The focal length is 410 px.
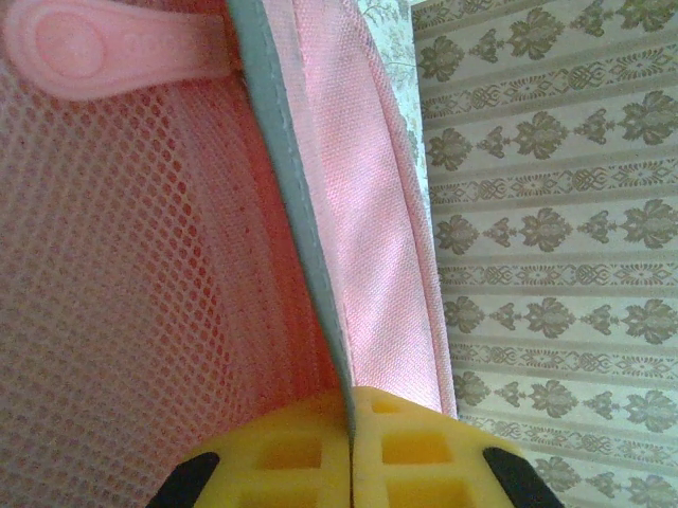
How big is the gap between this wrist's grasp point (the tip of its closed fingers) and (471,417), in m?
0.742

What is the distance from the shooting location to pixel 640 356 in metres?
0.603

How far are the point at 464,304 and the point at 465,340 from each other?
6.6 cm

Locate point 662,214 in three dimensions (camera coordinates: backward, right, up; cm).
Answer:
(-55.3, 43.4, 5.5)

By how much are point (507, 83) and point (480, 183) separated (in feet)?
0.499

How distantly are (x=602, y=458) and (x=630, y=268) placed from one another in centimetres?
31.9

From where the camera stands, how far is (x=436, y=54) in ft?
2.131

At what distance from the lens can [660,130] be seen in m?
0.535

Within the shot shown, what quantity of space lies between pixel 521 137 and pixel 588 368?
37.5 cm

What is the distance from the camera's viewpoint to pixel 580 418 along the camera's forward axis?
2.169ft

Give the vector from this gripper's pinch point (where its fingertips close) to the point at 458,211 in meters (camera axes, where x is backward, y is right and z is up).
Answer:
(-0.590, 0.189, 0.106)

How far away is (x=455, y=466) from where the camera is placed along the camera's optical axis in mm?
60

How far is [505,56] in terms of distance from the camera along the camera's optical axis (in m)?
0.603

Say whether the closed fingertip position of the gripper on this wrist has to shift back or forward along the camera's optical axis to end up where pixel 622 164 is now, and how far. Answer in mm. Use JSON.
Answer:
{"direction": "forward", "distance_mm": 469}

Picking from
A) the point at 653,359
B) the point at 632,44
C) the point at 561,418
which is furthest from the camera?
the point at 561,418

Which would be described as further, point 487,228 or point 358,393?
point 487,228

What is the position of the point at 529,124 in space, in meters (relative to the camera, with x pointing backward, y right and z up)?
(-0.607, 0.276, 0.193)

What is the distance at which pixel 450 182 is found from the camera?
68.0 cm

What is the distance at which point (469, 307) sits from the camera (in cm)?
70.7

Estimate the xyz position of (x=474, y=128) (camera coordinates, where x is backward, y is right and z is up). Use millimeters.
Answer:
(-645, 206, 198)

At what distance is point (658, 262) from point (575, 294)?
0.370ft

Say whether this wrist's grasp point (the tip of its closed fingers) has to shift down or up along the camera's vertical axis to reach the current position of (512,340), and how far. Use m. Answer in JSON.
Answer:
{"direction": "down", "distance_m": 0.109}

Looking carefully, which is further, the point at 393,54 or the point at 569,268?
the point at 569,268

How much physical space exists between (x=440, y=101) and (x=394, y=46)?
15.4cm

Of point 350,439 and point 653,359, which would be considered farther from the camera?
point 653,359

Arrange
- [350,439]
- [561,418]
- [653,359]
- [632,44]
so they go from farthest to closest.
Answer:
[561,418]
[653,359]
[632,44]
[350,439]

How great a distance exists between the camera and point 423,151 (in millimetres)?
623
